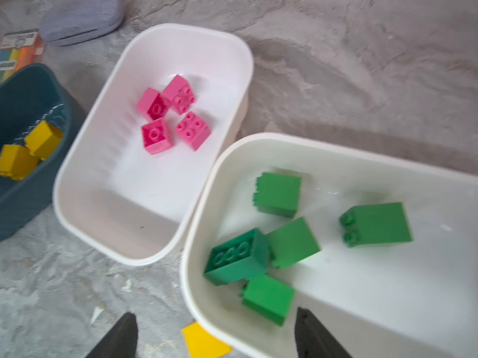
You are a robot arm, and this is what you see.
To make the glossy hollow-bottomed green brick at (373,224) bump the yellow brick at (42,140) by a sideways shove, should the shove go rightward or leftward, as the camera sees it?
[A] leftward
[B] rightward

A

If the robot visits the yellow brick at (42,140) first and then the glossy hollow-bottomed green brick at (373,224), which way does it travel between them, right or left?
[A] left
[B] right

B

